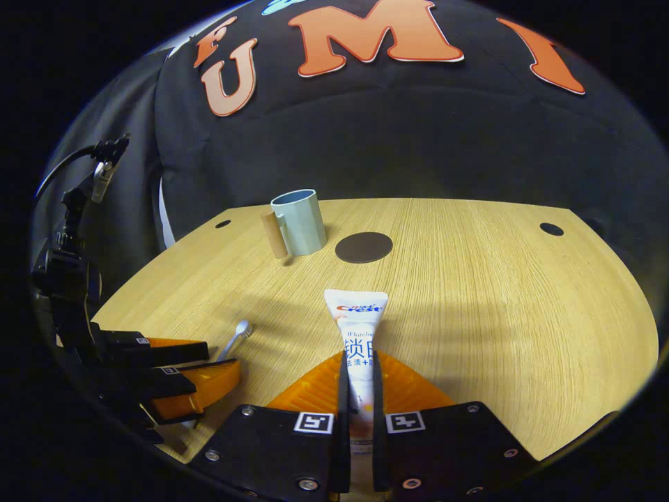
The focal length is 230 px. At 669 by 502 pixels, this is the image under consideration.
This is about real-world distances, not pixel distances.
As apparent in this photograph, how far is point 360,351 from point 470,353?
0.131 meters

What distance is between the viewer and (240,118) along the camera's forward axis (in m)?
0.504

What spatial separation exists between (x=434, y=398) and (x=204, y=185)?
924mm

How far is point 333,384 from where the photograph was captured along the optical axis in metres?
0.098

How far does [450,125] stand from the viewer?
0.338 meters

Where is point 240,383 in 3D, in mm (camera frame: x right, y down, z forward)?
(-109, 162, 189)

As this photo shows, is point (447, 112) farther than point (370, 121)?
No

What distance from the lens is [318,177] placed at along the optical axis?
56.6cm

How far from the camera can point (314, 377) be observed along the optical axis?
105 millimetres

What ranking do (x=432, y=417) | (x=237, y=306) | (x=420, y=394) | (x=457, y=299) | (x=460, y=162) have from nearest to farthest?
(x=432, y=417), (x=420, y=394), (x=457, y=299), (x=237, y=306), (x=460, y=162)

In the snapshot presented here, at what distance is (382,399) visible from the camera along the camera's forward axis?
0.080 meters

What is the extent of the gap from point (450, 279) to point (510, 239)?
171 mm

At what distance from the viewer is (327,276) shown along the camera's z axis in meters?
0.324

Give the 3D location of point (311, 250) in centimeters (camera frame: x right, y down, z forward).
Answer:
(-4.0, -0.1, 38.2)

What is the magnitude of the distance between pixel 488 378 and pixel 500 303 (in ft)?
0.363

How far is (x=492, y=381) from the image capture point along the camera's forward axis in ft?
0.434

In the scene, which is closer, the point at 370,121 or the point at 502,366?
the point at 502,366
